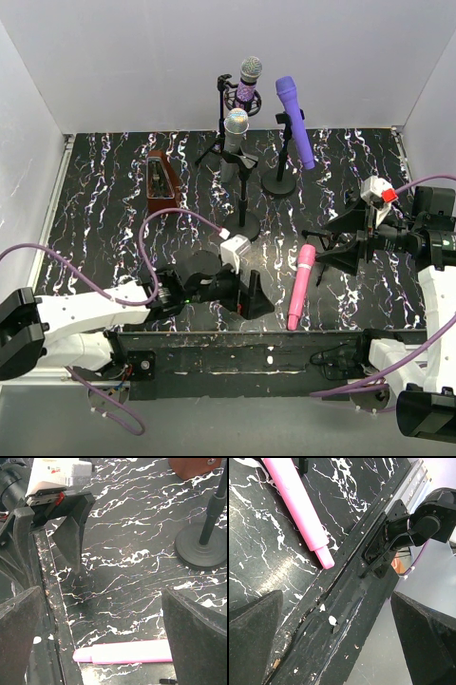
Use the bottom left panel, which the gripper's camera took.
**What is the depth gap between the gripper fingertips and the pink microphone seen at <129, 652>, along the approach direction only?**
45 millimeters forward.

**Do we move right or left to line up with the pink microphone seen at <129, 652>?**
Going by the photo, right.

